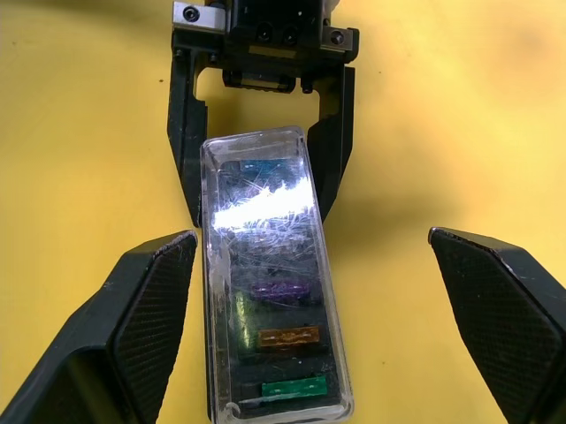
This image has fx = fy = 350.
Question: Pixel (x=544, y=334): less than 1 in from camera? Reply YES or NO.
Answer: NO

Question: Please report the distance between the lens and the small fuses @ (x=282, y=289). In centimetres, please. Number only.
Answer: 11.3

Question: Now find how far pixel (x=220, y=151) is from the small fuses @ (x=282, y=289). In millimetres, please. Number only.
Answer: 57

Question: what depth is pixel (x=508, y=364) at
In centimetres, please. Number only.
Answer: 6.9

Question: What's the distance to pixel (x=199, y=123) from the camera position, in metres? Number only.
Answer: 0.135

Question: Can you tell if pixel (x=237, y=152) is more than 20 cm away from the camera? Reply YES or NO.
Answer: NO

